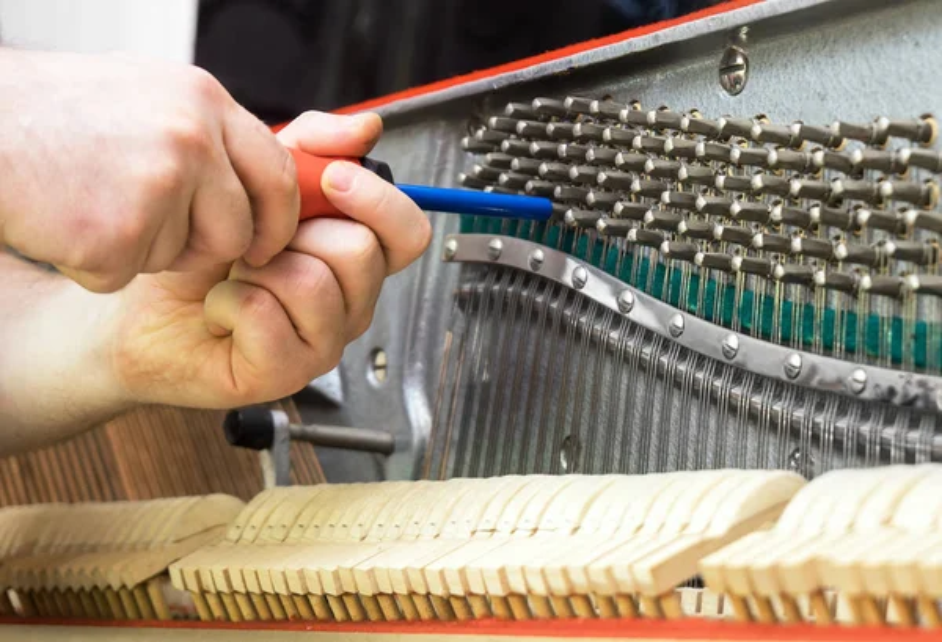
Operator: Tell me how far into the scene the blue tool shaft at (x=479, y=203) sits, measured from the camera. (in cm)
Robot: ~115.2 centimetres
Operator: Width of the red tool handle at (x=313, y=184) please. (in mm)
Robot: ~34 millimetres
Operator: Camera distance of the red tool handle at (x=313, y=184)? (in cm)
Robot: ~102.5 centimetres
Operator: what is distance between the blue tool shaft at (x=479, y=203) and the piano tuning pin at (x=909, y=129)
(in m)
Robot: ~0.266 metres
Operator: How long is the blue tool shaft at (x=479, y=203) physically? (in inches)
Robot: ~3.6 inches
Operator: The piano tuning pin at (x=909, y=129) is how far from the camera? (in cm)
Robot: ~99.8 centimetres
